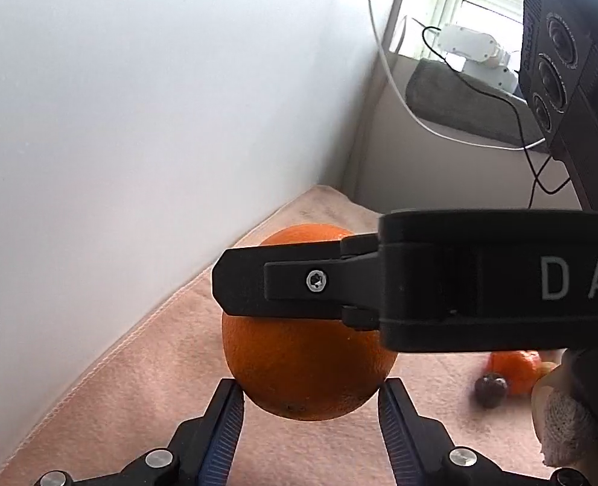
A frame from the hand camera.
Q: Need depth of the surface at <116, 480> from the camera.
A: Depth: 62mm.
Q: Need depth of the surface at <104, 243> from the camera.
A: Depth: 149mm.
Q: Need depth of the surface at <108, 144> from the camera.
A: Depth: 131mm.
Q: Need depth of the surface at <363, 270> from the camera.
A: Depth: 75mm.
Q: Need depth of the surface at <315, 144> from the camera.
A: Depth: 382mm.
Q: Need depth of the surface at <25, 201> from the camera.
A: Depth: 101mm.
